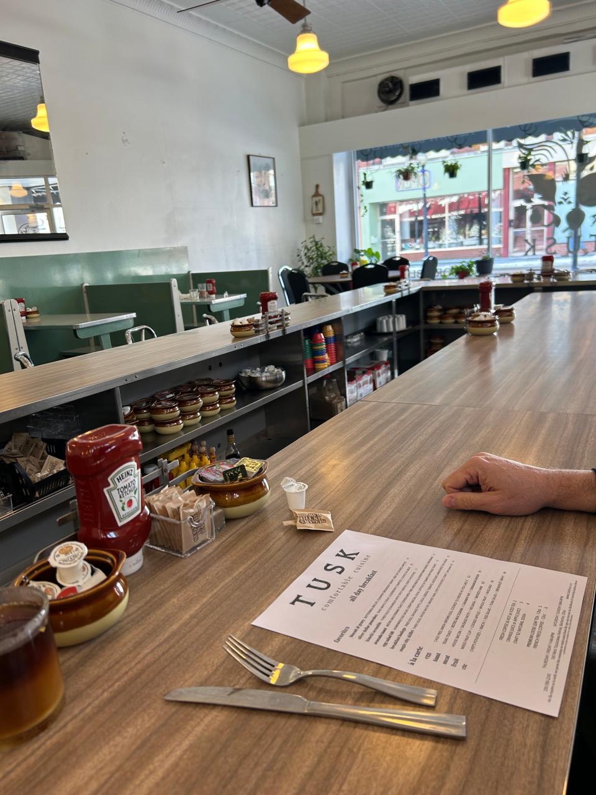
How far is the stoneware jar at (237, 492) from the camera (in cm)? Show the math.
Opposite edges: (193, 489), (270, 489)
Real size ≈ 14.2 cm
Size in pixels = 270 - 193 = 77 px
Focal length ≈ 580 px
Distance = focal length * real size / size in pixels = 580 * 14.2 / 77 = 107.0 cm
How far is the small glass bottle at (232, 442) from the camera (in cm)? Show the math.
Opposite edges: (231, 428), (231, 459)
Real size ≈ 12.0 cm
Size in pixels = 459 - 428 = 31 px
Distance = focal length * real size / size in pixels = 580 * 12.0 / 31 = 224.5 cm
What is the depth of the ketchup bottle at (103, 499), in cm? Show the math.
Opposite edges: (109, 424), (125, 576)
Real size ≈ 22.7 cm
Size in pixels = sqrt((125 - 109)^2 + (576 - 424)^2) = 153 px
Distance = focal length * real size / size in pixels = 580 * 22.7 / 153 = 86.1 cm
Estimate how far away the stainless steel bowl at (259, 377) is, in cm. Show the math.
Opposite edges: (239, 381), (286, 374)
Real size ≈ 26.4 cm
Size in pixels = sqrt((286 - 239)^2 + (381 - 374)^2) = 48 px
Distance = focal length * real size / size in pixels = 580 * 26.4 / 48 = 319.0 cm
